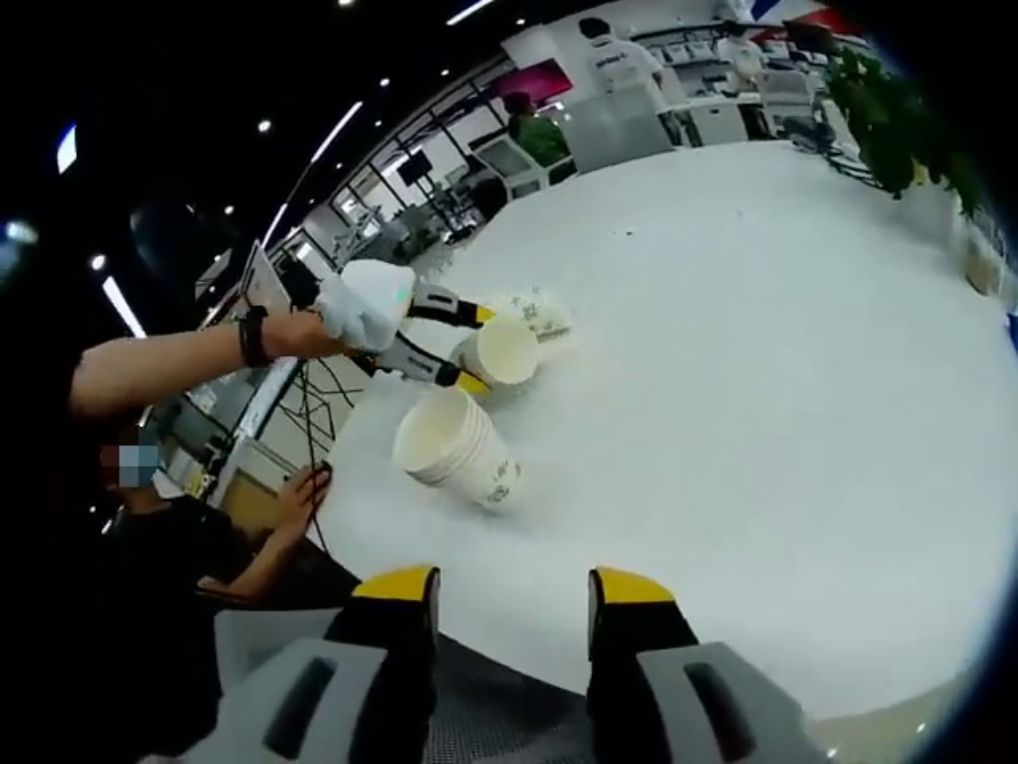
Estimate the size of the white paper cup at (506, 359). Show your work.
True size ≈ 7.2 cm
Opposite edges: (481, 329), (525, 381)
Apparent size = √((525 − 481)² + (381 − 329)²) = 68 px
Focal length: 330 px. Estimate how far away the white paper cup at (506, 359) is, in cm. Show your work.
Depth = focal length × true size / apparent size = 330 × 7.2 / 68 = 34.9 cm
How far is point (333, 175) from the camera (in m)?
4.069
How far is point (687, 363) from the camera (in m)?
0.281
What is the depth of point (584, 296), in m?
0.437
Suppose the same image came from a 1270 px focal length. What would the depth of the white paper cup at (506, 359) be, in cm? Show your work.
Depth = focal length × true size / apparent size = 1270 × 7.2 / 68 = 134.5 cm
